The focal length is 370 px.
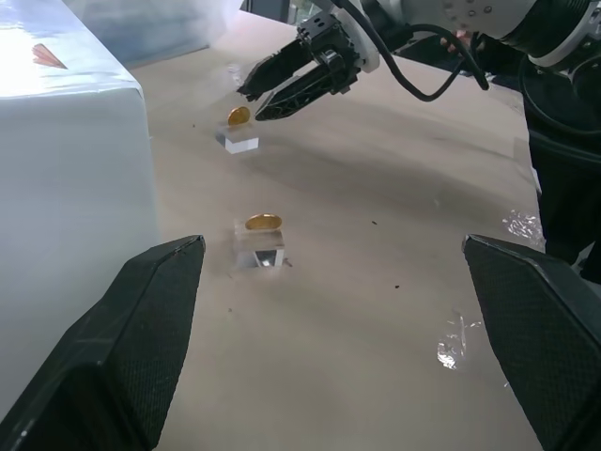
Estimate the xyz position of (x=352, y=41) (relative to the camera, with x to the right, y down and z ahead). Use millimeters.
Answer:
(39, -144, 287)

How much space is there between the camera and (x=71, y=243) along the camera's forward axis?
0.291 ft

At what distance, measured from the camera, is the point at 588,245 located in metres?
0.88

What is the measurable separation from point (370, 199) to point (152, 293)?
0.811ft

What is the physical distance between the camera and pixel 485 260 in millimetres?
91

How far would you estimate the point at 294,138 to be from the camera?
1.183ft

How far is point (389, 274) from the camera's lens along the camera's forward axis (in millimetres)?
237

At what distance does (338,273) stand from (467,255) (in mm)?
134

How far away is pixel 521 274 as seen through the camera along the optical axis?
7.4 cm

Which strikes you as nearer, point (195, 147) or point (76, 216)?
point (76, 216)

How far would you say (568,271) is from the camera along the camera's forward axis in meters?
0.07

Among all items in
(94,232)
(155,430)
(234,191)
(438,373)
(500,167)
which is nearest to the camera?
(155,430)

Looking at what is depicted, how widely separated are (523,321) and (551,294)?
0.036ft

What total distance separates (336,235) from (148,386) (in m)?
0.20

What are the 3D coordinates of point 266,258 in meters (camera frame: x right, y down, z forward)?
(-0.022, 0.019, 0.228)

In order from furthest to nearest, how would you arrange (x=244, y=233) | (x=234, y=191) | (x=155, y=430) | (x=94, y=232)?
1. (x=234, y=191)
2. (x=244, y=233)
3. (x=94, y=232)
4. (x=155, y=430)

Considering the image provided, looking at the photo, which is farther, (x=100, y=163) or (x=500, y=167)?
(x=500, y=167)

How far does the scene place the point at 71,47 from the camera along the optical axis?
95mm

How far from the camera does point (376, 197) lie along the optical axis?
0.30 m

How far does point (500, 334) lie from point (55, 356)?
0.09m

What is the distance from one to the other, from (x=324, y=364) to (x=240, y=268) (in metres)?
0.08

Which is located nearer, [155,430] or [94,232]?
[155,430]

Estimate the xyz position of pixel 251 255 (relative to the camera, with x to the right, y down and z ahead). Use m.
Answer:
(-0.031, 0.017, 0.226)
